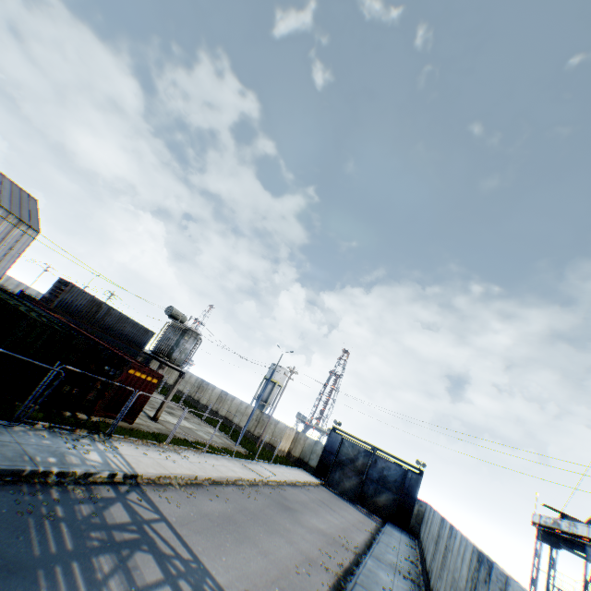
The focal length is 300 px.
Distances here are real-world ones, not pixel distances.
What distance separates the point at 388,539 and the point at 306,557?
14.3 m

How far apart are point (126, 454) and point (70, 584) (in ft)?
24.0

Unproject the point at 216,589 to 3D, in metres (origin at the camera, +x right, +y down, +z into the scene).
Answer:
(-1.96, 7.31, 7.34)

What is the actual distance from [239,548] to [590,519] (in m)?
31.5

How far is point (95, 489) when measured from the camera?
886 centimetres

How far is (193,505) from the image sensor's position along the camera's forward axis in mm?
11250

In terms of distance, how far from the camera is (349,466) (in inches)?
1377

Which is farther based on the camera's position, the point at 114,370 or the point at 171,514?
the point at 114,370

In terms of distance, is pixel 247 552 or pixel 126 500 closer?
pixel 126 500

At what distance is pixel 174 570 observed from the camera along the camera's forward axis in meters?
7.23

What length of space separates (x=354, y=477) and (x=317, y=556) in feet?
80.2

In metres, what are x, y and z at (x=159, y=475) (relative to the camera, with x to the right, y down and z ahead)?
(-5.47, 7.22, 11.88)

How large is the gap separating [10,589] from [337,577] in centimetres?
1125

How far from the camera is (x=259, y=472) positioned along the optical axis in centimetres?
2184

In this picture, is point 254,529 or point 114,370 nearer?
point 254,529

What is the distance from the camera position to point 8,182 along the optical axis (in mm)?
48938

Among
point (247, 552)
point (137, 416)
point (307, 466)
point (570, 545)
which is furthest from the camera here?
point (307, 466)

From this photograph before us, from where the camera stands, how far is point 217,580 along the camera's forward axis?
771 cm

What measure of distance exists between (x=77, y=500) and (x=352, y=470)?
33.2m

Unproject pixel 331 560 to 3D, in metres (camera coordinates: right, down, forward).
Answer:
(1.57, 11.70, 13.07)

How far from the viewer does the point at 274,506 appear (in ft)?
53.8

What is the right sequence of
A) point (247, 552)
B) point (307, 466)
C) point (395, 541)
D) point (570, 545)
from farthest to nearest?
point (307, 466) → point (570, 545) → point (395, 541) → point (247, 552)

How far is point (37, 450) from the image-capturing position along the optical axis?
8.90 m
